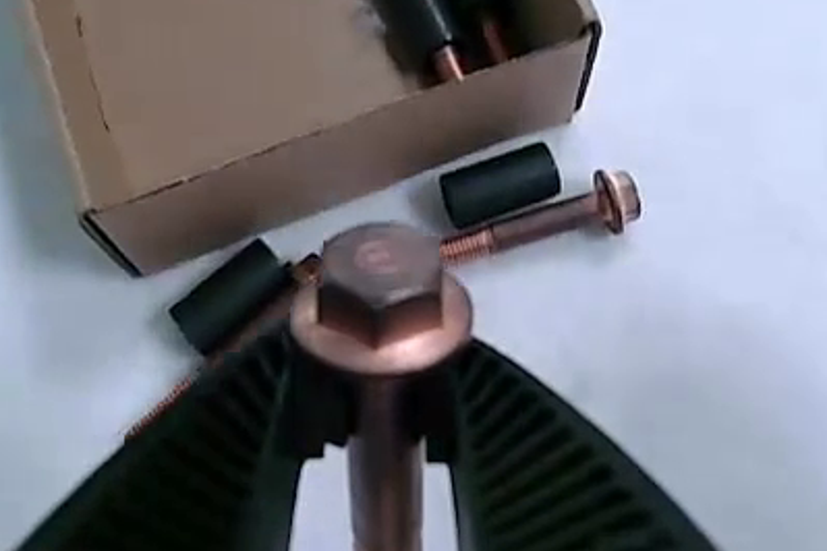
the loose black sleeve tip-to-tip length = 3.6 centimeters.
distance from camera to the loose black sleeve = 28.2 centimeters.
the loose black sleeve grip opening = 1.8 centimeters.
nearer the camera, the cardboard box or the copper bolt at <386, 537> = The copper bolt.
